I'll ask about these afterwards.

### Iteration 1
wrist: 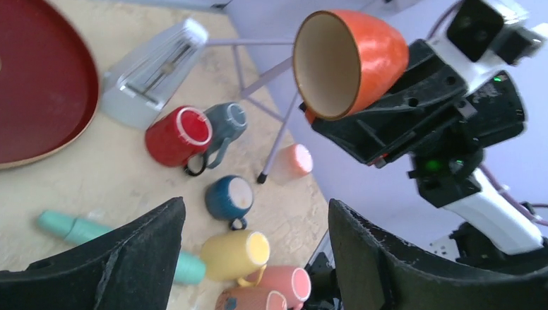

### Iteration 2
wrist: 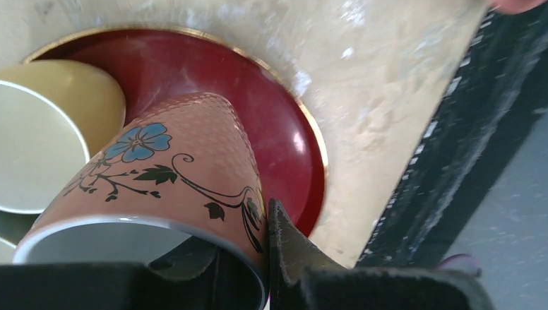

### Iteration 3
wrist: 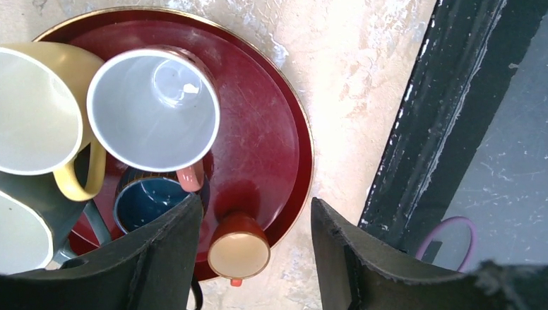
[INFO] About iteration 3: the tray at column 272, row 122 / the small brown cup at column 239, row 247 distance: 0.13 meters
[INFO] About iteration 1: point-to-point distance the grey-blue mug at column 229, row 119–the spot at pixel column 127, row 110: 0.17 meters
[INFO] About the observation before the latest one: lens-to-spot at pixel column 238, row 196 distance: 0.11 meters
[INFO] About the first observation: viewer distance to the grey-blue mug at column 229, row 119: 0.55 meters
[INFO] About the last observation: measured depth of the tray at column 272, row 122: 0.31 meters
